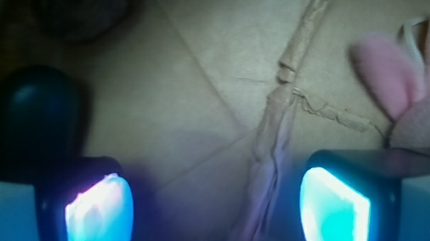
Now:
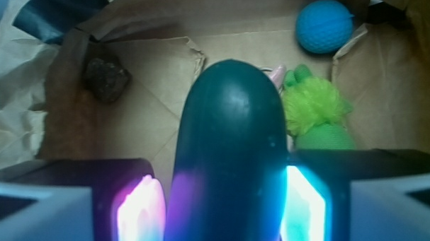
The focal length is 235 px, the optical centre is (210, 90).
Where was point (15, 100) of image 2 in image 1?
out of view
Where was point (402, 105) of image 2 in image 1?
out of view
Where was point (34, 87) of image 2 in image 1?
out of view
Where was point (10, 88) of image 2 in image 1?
out of view
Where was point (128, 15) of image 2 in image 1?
out of view
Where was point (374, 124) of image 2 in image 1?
out of view
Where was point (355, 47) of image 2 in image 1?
out of view
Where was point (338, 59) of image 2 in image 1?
out of view
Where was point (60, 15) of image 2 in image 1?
out of view
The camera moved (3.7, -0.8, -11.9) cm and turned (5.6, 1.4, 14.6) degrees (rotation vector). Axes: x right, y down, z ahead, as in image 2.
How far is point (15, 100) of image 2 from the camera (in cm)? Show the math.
In image 1: out of view, so can't triangulate
Depth ≈ 10.1 cm
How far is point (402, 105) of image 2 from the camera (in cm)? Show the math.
In image 1: out of view, so can't triangulate
Depth ≈ 17.7 cm
